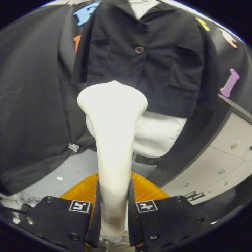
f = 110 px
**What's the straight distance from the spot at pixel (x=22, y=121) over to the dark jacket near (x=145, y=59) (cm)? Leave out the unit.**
92.6

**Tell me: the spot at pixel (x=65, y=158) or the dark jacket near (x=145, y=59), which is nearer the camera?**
dark jacket near (x=145, y=59)

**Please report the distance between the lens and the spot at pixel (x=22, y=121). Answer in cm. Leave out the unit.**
58.9

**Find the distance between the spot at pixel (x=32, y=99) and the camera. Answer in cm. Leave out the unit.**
60.5

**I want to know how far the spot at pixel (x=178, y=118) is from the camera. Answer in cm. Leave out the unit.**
31.0

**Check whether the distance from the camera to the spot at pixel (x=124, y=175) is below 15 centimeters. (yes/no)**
yes

